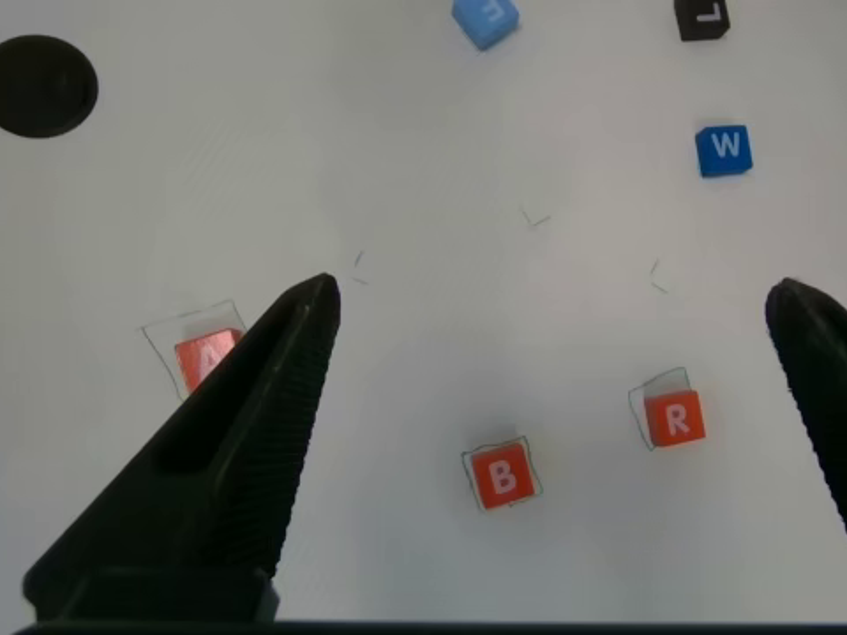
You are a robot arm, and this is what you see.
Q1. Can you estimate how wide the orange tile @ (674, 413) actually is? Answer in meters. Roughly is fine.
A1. 0.03 meters

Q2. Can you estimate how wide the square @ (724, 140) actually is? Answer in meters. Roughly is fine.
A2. 0.04 meters

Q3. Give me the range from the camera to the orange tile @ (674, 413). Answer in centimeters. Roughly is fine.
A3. 34 centimeters

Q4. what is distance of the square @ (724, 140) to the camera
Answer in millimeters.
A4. 366 millimeters

